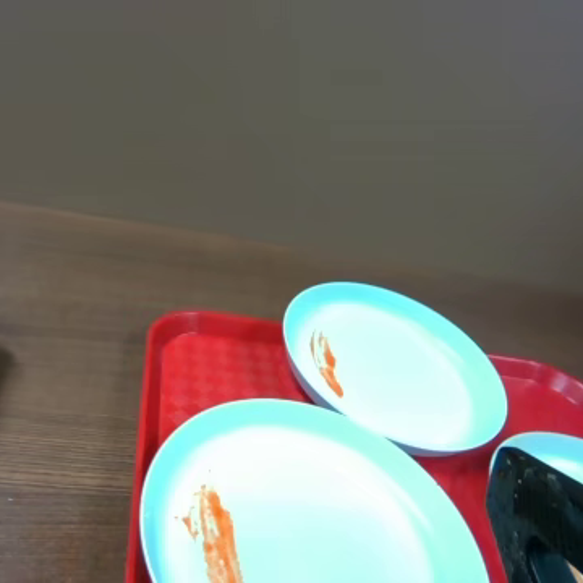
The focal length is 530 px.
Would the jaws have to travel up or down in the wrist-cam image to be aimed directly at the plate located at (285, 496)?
down
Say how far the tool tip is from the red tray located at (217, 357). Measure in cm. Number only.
32.1
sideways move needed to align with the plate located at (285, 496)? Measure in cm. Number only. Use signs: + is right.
3.5
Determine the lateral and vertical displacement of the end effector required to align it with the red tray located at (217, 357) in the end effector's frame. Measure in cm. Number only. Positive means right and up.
[-0.8, -15.6]
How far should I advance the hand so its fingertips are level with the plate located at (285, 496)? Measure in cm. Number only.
15.5
